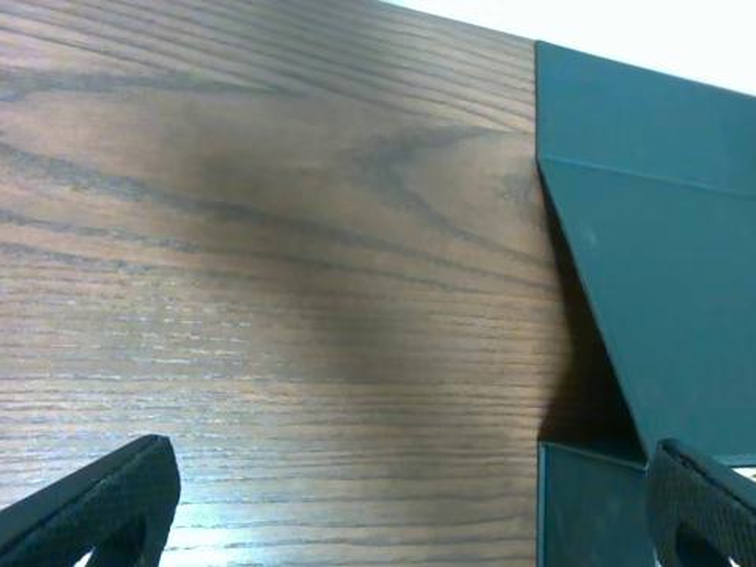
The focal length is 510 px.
Question: gripper pushed 0.06 meters where it points... still short of the textured teal lid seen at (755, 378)?
Answer: yes

Question: In this wrist-cam shot, is the textured teal lid on the left or the right side of the fingers?
Answer: right

